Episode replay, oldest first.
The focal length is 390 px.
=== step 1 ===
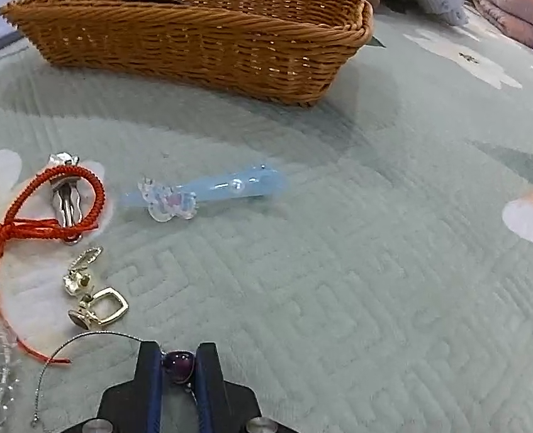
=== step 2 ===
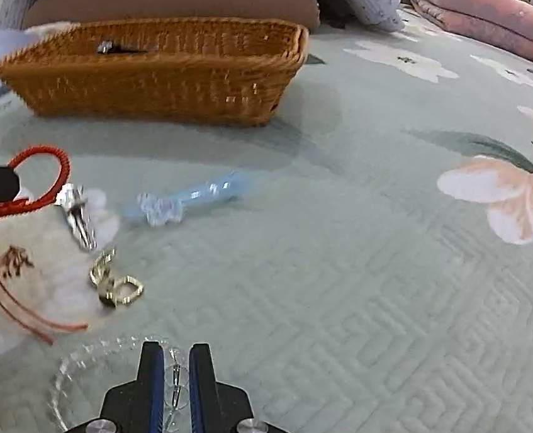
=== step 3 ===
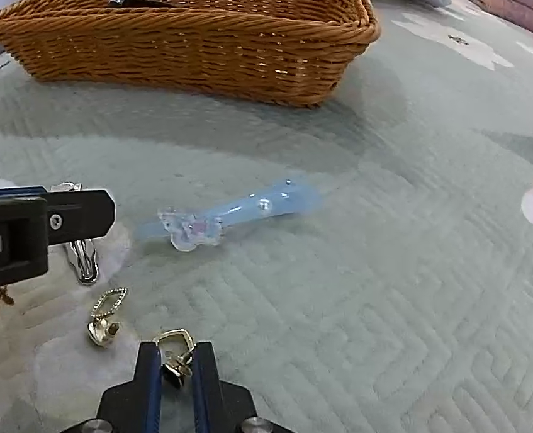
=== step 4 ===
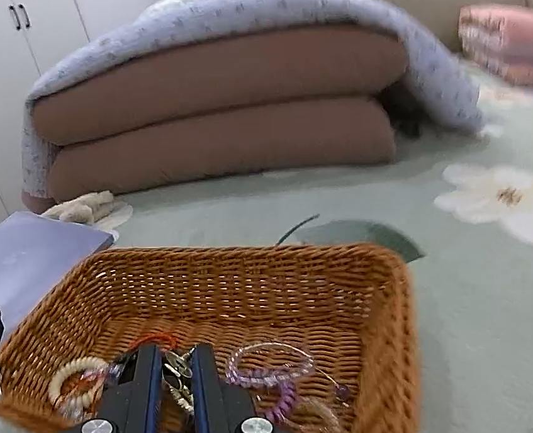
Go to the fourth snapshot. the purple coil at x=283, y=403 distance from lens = 8.1 in
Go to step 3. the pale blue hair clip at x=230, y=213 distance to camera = 6.2 in
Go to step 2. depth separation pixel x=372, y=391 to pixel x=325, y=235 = 2.7 in
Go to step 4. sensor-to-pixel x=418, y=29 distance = 20.1 in
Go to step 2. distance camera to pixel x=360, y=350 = 6.1 in
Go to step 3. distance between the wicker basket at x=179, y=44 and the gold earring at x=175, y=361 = 7.0 in
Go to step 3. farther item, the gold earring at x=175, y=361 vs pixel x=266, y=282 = Pixel x=266, y=282
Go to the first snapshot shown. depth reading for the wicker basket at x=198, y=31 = 8.4 in
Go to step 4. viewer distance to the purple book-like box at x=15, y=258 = 16.1 in
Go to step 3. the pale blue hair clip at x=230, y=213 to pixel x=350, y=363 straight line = 2.9 in
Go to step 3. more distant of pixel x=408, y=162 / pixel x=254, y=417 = Pixel x=408, y=162
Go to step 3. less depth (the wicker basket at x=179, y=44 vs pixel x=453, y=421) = Pixel x=453, y=421
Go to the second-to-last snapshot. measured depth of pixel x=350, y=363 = 4.8 in
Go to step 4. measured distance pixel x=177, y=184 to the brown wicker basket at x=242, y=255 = 14.0 in
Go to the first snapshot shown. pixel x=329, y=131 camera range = 9.4 in
